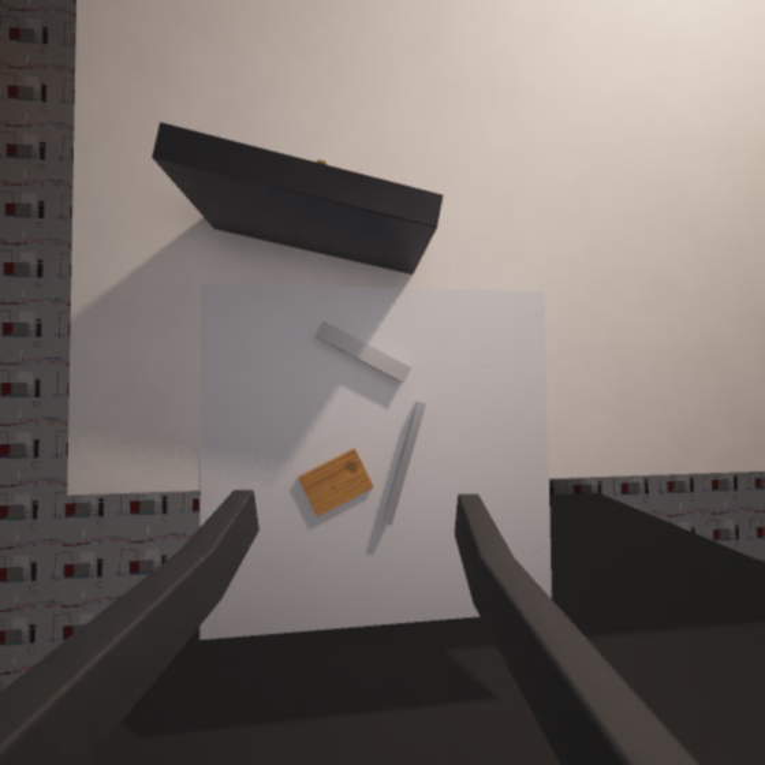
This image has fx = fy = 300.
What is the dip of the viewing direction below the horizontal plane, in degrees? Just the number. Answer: 84
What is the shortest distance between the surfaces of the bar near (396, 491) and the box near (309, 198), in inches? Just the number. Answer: 6
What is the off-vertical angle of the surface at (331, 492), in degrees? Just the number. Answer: 89
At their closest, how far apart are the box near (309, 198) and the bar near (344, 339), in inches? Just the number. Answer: 3
